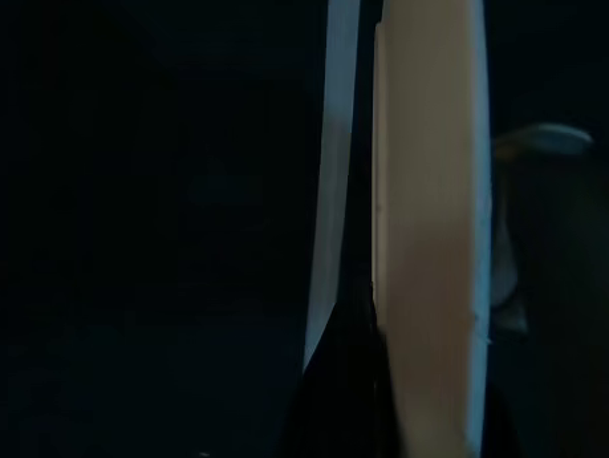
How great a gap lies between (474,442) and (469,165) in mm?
29

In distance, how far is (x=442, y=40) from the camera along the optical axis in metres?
0.062

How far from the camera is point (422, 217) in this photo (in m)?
0.063

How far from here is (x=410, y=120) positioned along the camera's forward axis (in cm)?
7.0

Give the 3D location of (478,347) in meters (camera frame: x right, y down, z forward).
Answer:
(0.018, 0.012, 0.053)

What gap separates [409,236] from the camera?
0.067 m

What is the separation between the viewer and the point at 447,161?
0.059 m

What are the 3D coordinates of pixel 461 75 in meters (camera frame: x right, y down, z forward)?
(0.017, -0.017, 0.057)

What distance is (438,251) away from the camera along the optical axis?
5.9 cm

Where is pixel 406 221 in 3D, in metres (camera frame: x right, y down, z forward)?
(0.013, -0.001, 0.068)

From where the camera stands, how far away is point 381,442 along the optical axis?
0.216 ft

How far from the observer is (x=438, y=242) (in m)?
0.059

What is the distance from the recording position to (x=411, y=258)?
66mm
